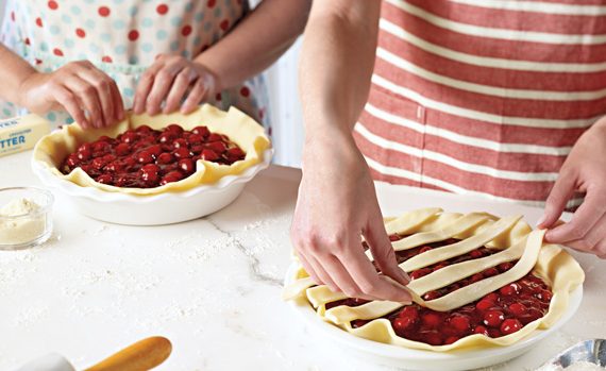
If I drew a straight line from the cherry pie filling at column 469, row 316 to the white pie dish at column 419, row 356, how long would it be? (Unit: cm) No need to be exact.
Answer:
7 cm
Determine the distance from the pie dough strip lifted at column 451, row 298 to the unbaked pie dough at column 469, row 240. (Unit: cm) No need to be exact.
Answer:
12 cm
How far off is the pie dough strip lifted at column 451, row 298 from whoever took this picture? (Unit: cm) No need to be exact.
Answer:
117 cm
